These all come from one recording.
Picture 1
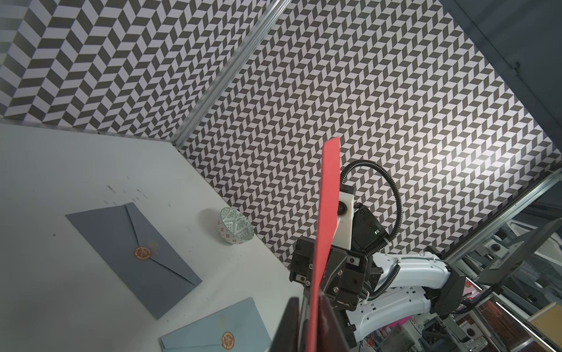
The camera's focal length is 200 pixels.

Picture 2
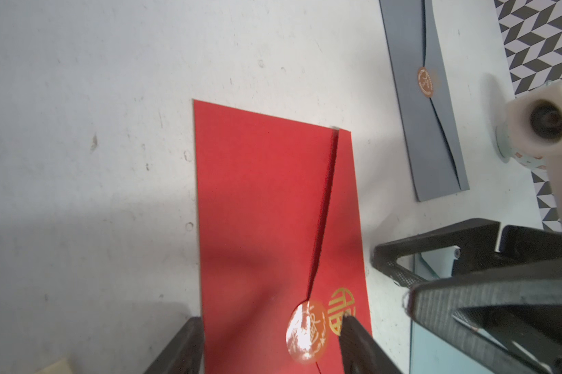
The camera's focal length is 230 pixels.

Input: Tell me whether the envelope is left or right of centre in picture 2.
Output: right
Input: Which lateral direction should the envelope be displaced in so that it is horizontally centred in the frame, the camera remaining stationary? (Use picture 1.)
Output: right
